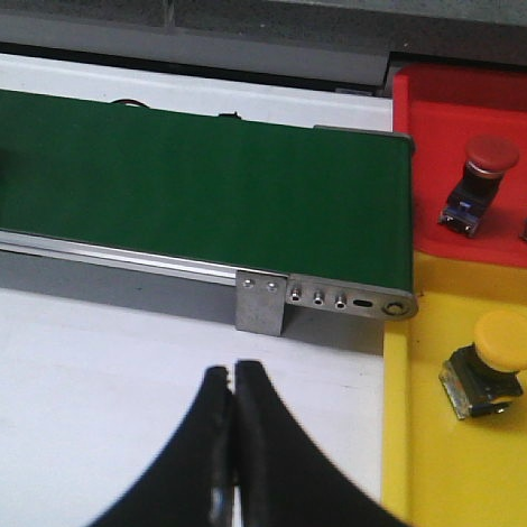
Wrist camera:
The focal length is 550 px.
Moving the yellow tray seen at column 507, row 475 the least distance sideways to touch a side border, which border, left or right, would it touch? right
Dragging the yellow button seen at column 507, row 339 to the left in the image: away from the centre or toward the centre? toward the centre
